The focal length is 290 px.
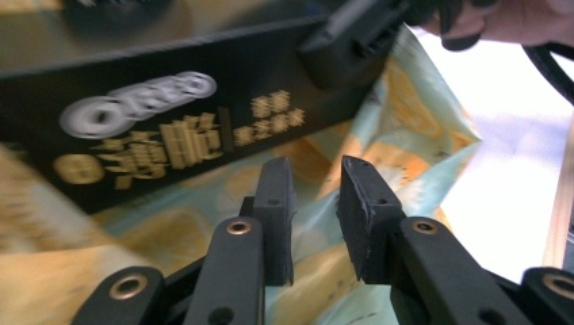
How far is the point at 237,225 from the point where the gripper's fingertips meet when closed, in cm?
4.9

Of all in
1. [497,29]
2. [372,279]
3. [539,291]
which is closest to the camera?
[539,291]

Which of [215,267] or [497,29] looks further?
[497,29]

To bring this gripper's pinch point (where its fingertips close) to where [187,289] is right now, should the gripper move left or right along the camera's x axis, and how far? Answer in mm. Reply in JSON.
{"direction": "left", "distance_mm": 32}

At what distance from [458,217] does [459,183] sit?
0.035 metres

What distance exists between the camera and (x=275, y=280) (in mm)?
73

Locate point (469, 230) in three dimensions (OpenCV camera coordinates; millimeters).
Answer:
(120, 45, 192)

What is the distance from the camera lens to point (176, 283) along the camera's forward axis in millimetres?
63

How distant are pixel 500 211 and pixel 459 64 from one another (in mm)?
243

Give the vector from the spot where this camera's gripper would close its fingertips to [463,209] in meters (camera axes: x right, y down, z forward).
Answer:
(0.114, 0.025, 0.092)

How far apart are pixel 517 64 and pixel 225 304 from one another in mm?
525

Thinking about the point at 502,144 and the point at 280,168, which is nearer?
the point at 280,168

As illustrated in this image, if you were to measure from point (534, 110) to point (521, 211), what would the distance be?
18.1 centimetres

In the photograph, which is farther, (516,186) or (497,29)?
(516,186)

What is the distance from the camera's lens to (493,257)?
18.2cm

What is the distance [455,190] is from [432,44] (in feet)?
0.913

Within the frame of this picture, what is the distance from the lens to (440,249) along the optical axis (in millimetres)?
61

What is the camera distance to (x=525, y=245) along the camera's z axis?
19.4 centimetres

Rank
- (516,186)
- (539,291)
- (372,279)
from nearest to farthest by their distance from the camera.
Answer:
(539,291), (372,279), (516,186)

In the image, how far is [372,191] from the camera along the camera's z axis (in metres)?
0.081

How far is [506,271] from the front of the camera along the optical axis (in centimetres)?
17.7

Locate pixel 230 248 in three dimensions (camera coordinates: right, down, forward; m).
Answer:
(-0.012, 0.018, 0.062)

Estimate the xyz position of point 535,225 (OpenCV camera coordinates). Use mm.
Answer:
(177, 44, 208)

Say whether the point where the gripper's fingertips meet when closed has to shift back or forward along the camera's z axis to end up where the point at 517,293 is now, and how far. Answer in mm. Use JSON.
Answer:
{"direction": "back", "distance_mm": 54}

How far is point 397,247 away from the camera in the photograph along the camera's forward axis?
6.9 cm

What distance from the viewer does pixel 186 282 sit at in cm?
6.6

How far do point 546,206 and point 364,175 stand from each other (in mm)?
221
